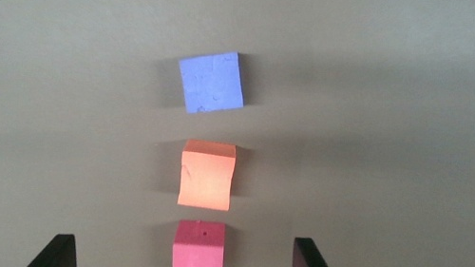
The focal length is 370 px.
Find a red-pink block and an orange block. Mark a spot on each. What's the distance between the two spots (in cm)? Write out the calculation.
Red-pink block: pixel (198, 254), depth ~ 43.1 cm
Orange block: pixel (207, 175), depth ~ 41.0 cm
Gap across the image ~ 9.7 cm
Depth gap = 43.1 - 41.0 = 2.1 cm
Straight-line distance = sqrt(gap across the image**2 + depth gap**2) = sqrt(9.7**2 + 2.1**2) = 9.9 cm
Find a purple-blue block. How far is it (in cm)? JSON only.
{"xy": [210, 82], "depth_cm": 38.9}
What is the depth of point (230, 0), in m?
0.428
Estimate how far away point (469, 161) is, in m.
0.449
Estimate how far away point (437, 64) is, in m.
0.429
